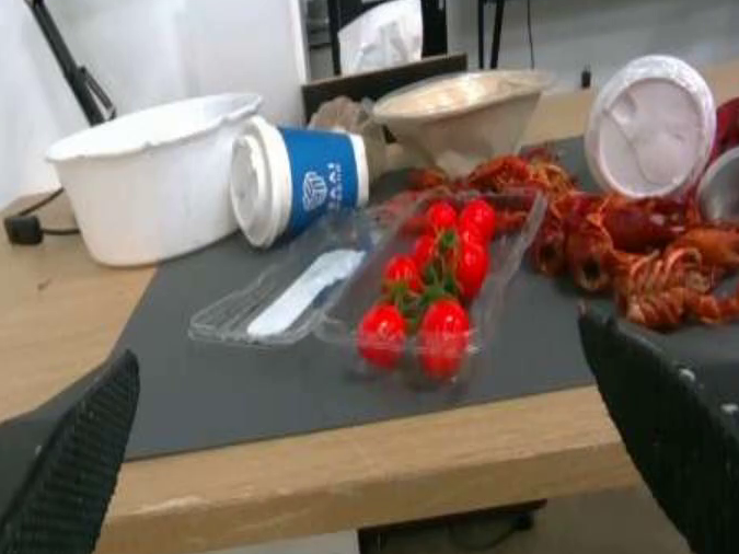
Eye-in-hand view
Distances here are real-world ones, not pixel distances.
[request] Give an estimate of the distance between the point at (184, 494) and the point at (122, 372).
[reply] 15.0 centimetres
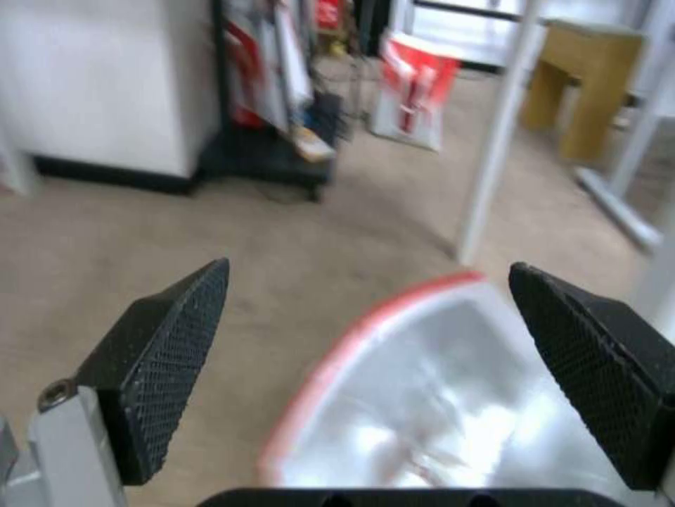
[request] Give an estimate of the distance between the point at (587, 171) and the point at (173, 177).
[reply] 154.3 centimetres
